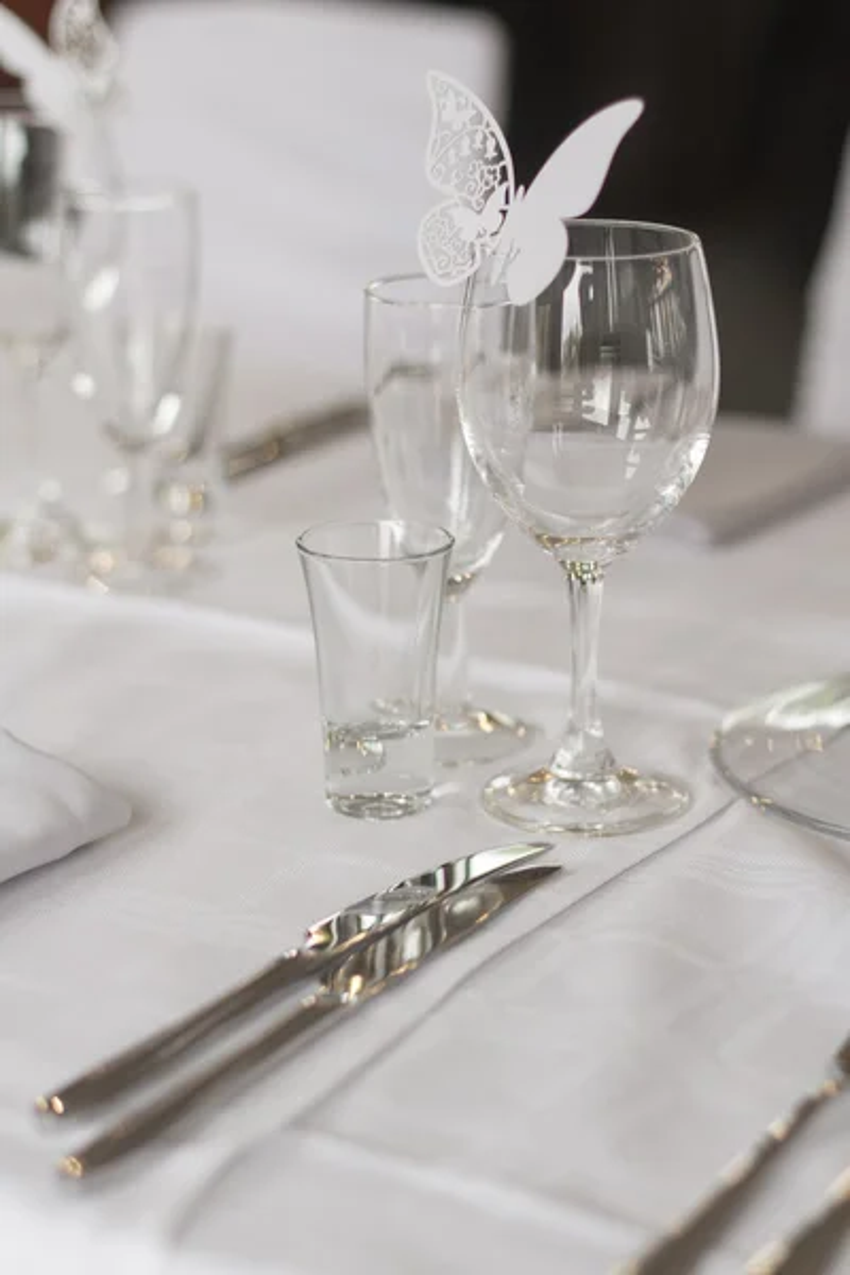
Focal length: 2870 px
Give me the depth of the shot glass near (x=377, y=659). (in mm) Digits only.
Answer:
902
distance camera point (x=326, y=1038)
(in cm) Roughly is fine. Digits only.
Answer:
77
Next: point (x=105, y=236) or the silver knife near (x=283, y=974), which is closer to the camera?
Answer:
silver knife near (x=283, y=974)
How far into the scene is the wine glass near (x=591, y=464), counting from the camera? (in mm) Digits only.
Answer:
871
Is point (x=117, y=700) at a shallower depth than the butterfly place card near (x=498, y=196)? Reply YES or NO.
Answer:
NO.
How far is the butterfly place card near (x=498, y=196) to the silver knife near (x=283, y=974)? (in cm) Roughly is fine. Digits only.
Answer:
24
